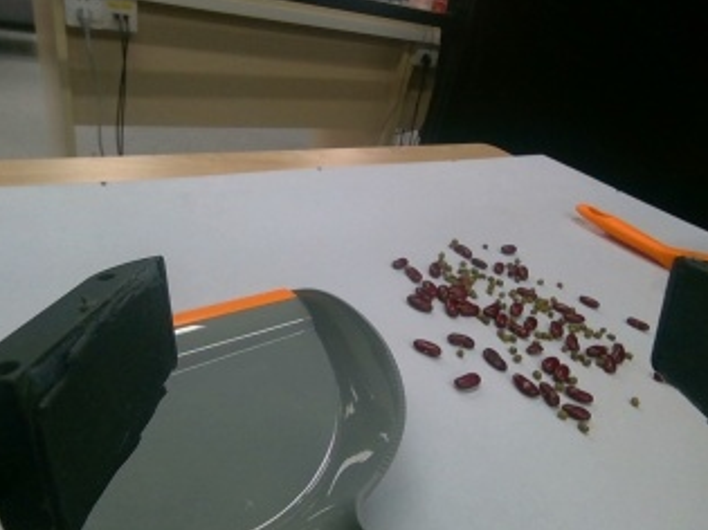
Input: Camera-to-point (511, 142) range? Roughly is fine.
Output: about 47 in
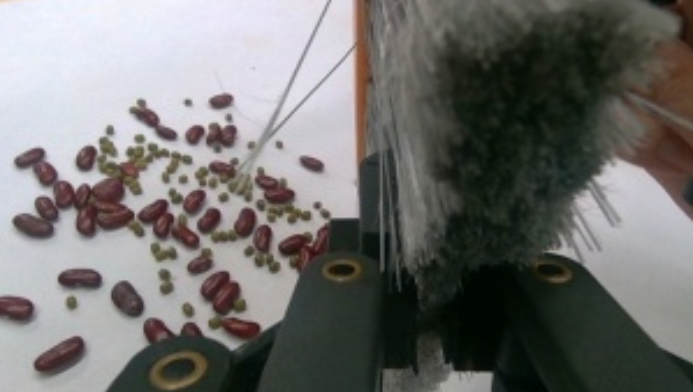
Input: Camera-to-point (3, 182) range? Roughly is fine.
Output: about 10 in
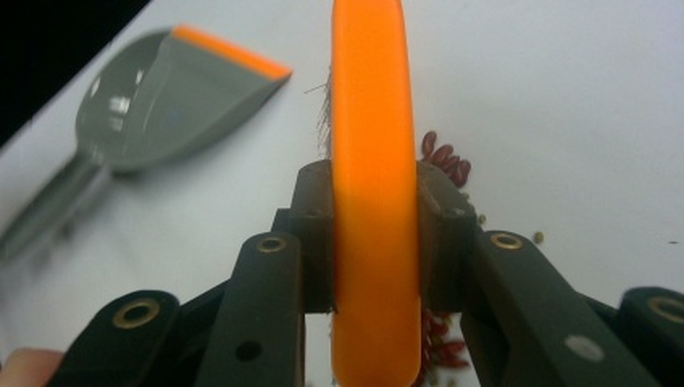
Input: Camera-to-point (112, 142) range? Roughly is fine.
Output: about 12 in
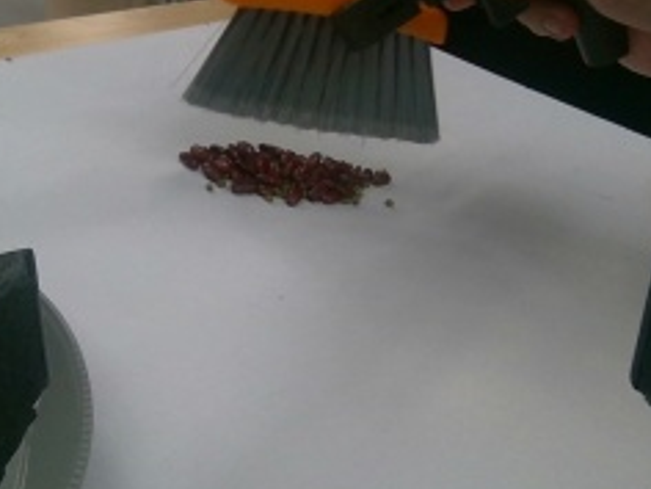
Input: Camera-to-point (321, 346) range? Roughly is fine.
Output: about 10 in
